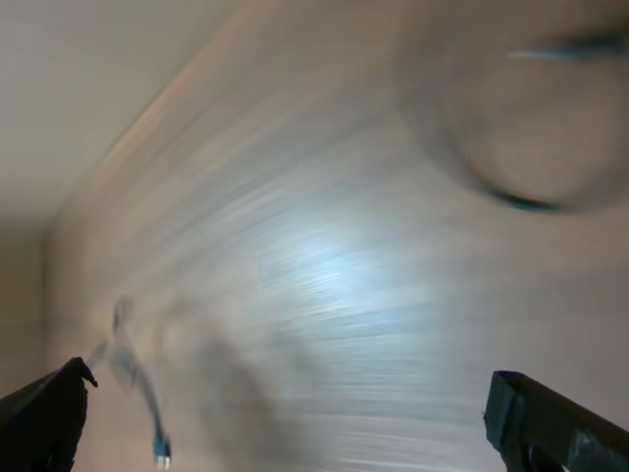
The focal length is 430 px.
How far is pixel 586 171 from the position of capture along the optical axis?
0.255m

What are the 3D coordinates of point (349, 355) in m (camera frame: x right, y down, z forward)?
(0.029, 0.103, 0.367)

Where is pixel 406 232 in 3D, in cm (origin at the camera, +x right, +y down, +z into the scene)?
(7.1, -0.3, 33.5)

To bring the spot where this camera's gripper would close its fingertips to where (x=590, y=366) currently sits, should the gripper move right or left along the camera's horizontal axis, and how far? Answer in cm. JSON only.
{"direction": "right", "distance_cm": 16.2}

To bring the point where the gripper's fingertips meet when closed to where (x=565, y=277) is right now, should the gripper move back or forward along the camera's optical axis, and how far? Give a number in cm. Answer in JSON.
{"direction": "forward", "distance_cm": 16.5}

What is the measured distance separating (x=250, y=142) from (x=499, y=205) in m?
0.284

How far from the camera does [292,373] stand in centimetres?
41.2

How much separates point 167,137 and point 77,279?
0.432 m

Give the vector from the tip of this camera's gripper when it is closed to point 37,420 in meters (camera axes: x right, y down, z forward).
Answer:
(-0.045, -0.001, -0.020)

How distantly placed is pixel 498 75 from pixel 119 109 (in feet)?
1.904

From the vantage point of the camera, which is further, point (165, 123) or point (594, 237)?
point (165, 123)

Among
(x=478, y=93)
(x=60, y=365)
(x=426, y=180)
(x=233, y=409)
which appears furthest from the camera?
(x=60, y=365)

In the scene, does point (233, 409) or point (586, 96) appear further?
point (233, 409)

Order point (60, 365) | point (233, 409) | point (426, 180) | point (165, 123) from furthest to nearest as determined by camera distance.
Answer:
1. point (60, 365)
2. point (165, 123)
3. point (233, 409)
4. point (426, 180)

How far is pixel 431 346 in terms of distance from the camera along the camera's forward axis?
31.5 cm

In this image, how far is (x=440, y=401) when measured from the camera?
1.012ft

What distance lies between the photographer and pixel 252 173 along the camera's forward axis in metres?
0.471

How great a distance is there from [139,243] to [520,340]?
565 mm

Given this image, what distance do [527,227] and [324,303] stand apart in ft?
0.598

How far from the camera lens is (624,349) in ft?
0.783

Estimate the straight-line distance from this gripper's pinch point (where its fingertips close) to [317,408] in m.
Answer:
0.317

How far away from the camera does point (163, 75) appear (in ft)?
1.983

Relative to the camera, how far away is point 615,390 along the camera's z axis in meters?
0.240

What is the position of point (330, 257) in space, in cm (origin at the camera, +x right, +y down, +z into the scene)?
(1.4, 2.0, 38.7)

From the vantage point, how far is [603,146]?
25.0 centimetres

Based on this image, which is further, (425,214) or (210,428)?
(210,428)

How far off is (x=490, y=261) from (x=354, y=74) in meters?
0.201
